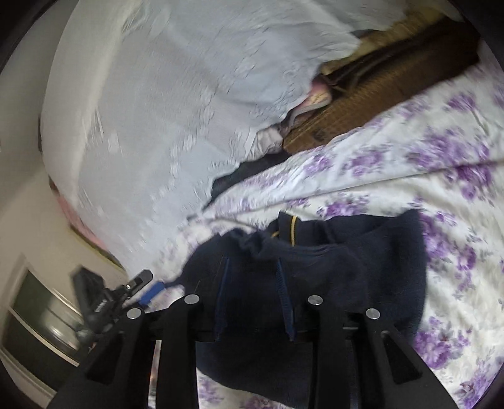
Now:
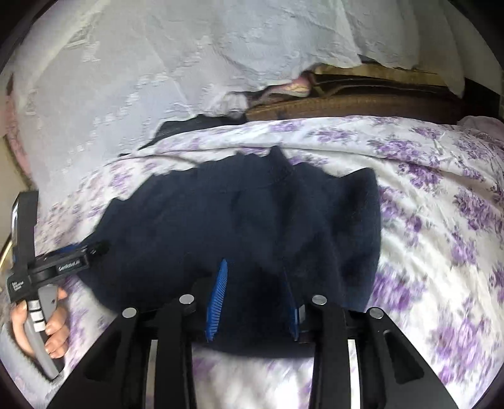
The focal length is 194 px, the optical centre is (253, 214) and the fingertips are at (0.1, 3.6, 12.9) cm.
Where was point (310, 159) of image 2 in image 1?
[351, 202]
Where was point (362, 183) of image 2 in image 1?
[404, 231]
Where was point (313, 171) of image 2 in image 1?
[355, 224]
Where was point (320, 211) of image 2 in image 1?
[364, 276]
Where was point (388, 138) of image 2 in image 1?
[426, 136]
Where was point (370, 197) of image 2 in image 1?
[415, 248]
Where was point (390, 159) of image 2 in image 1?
[435, 171]
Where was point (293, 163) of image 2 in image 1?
[336, 211]
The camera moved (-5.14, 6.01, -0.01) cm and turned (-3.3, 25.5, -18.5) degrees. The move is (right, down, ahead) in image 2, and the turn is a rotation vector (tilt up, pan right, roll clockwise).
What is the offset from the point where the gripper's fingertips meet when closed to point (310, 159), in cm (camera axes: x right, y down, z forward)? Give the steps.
Match in image 1: (351, 202)
Lens distortion: too large to triangulate
Depth ≈ 21.7 cm
Right of the camera ≈ 6.8 cm
Down from the camera ≈ -6.4 cm
Offset = (right, down, depth) - fingertips = (6.8, -6.4, 21.7) - (0.1, 3.6, 12.9) = (6.7, -10.0, 8.8) cm
Between the fingers? no
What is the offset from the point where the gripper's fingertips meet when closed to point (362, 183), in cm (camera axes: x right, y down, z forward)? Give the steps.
Match in image 1: (404, 231)
Lens distortion: too large to triangulate
Depth ≈ 15.2 cm
Right of the camera ≈ 9.8 cm
Down from the camera ≈ -2.7 cm
Offset = (right, down, depth) - fingertips = (9.8, -2.7, 15.2) - (0.1, 3.6, 12.9) = (9.7, -6.3, 2.3) cm
Between the fingers? no
